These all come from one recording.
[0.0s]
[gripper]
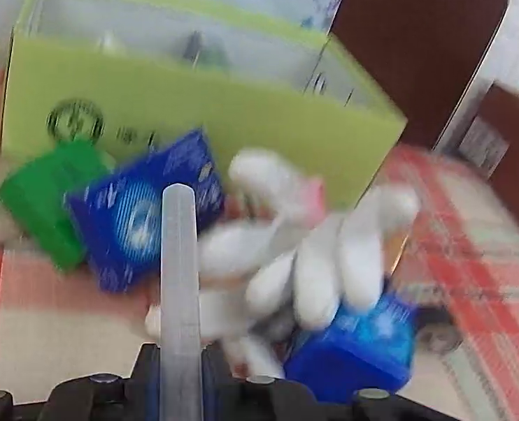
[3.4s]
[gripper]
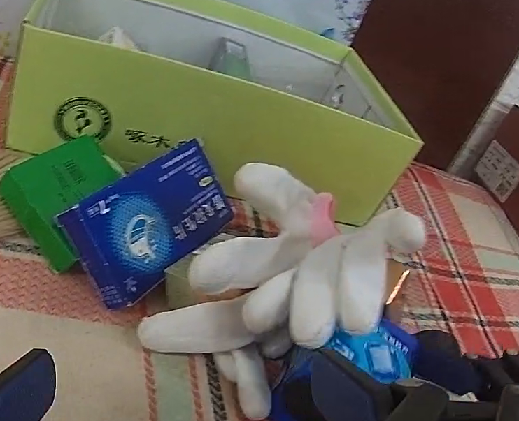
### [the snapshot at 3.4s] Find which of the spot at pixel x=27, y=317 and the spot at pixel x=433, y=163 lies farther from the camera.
the spot at pixel x=433, y=163

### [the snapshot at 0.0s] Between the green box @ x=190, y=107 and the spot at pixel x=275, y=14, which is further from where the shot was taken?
the spot at pixel x=275, y=14

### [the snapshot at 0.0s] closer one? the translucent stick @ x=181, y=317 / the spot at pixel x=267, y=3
the translucent stick @ x=181, y=317

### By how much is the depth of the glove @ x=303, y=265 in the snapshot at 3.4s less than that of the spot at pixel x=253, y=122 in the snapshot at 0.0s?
9 cm

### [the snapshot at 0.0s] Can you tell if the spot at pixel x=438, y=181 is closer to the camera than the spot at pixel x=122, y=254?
no

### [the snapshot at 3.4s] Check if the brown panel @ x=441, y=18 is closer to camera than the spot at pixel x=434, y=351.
no

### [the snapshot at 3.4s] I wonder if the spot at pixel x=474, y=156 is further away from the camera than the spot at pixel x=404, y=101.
yes

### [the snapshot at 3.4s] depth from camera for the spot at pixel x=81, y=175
27 cm

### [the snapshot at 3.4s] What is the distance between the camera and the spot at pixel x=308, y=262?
25 cm

